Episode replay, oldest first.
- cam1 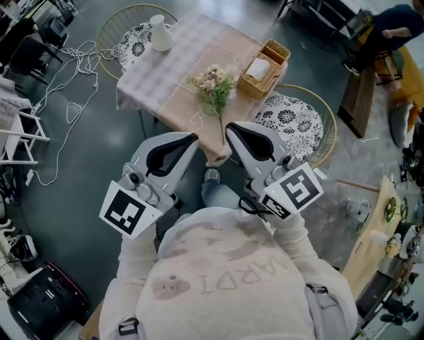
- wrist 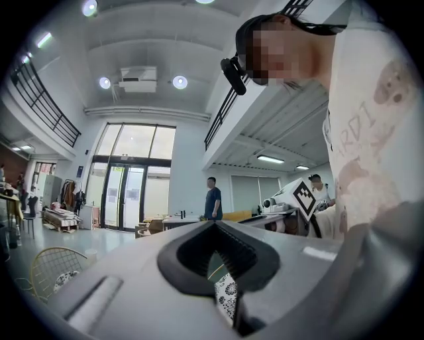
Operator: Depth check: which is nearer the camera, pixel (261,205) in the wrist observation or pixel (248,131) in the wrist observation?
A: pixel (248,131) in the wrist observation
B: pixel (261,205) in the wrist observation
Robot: A
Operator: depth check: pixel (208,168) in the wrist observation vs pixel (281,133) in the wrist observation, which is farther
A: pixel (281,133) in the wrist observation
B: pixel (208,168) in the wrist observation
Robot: B
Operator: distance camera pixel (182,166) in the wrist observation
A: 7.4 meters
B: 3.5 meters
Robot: B
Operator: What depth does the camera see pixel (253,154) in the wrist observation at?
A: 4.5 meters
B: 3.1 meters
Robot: B
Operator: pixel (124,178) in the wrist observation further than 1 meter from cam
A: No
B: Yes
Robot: B
